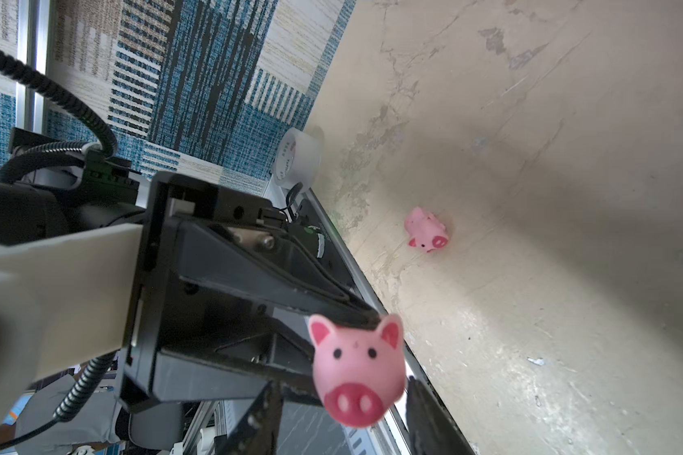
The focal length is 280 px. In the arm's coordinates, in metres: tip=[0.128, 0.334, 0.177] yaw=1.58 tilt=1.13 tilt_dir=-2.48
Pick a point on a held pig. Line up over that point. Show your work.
Held pig: at (356, 372)
Spot straight below the gripper: (340, 398)
Offset right in the picture ≈ 0.013 m
Offset up in the picture ≈ 0.009 m
Picture right, in the arm's axes = (cos(yaw), sin(yaw)) = (cos(1.58), sin(1.58)) = (-0.009, 1.000)
Picture up, in the arm's axes = (-sin(yaw), cos(yaw)) = (-1.000, -0.009)
Move = offset right * picture right + offset up * picture up = 0.013 * (-0.009, 1.000) + 0.009 * (-1.000, -0.009) = (-0.009, 0.013) m
Target = tip + move = (0.128, 0.334) + (-0.009, 0.013) = (0.119, 0.347) m
Length of the move = sqrt((-0.009)^2 + 0.013^2) = 0.016 m
Already lined up (within 0.02 m)? 0.016 < 0.02, so yes
